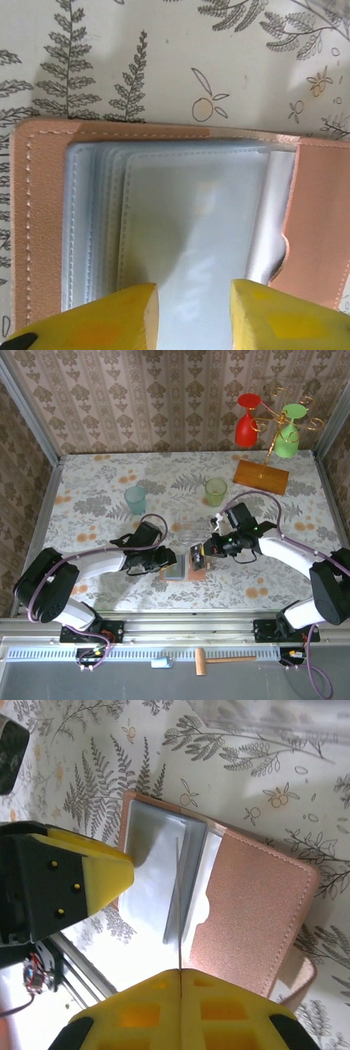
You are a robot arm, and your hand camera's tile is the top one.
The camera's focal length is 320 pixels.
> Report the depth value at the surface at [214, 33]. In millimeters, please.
Around 99 mm.
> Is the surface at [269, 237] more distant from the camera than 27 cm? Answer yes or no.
no
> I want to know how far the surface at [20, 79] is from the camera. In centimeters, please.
I'd say 7.4 cm.
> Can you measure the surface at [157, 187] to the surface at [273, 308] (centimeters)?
The distance is about 4.2 cm.
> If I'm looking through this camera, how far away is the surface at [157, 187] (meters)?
It's 0.088 m away.
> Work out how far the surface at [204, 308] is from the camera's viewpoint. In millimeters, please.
Somewhere near 114 mm.
